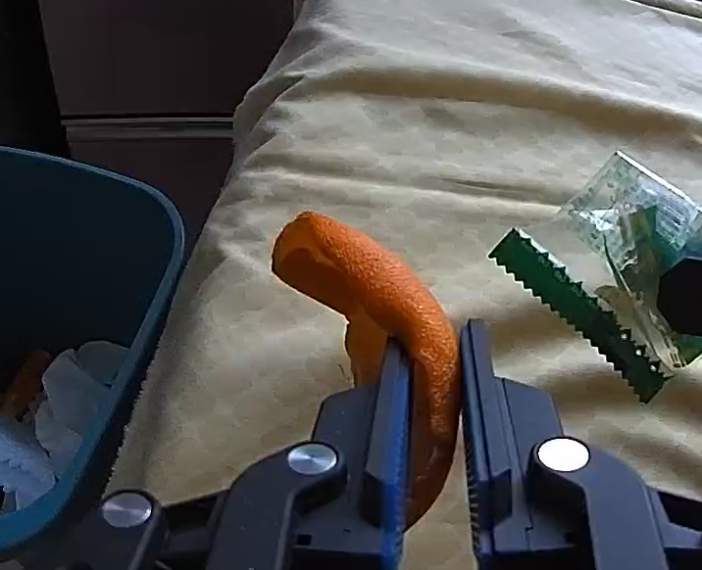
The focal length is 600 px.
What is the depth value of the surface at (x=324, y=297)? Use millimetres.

It's about 130 mm away.

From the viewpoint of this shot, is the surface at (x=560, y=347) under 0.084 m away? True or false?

False

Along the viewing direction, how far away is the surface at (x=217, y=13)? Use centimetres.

Estimated at 59.6 cm.

